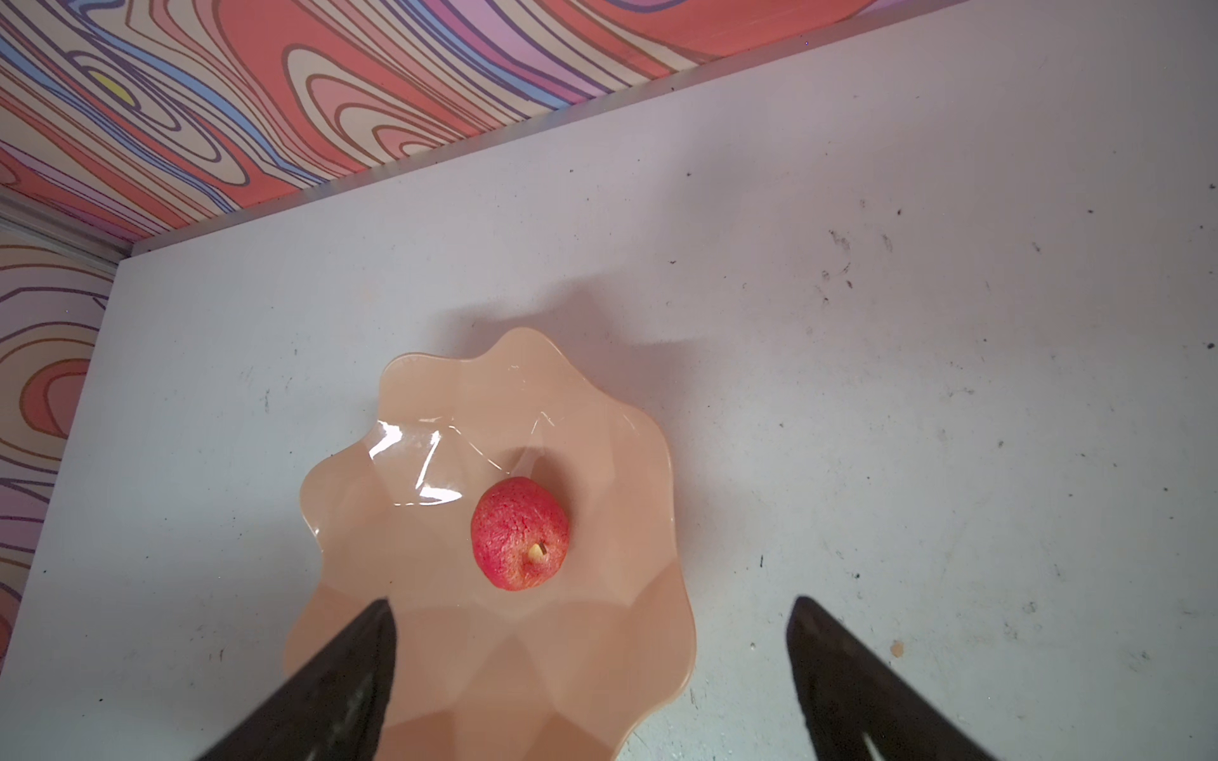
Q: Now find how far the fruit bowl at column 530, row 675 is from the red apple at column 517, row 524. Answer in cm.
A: 8.7
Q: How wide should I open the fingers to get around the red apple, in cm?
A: 5.8
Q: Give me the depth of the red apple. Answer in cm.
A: 25.4
